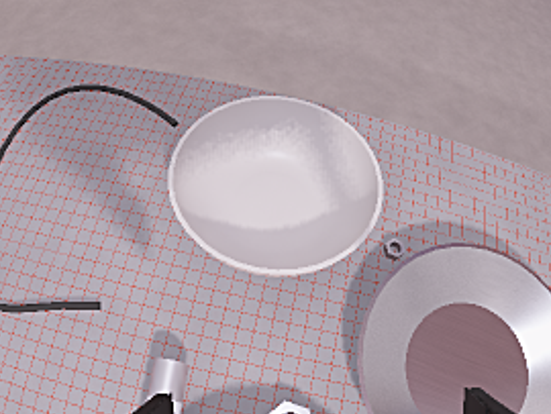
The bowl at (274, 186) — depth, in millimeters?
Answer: 333 mm
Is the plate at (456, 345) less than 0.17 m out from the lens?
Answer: no
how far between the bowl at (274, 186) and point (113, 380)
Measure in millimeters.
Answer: 171 mm
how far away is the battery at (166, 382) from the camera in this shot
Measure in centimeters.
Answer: 24.1 cm
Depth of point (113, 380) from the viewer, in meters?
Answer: 0.258 m
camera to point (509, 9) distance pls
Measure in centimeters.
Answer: 165.3 cm
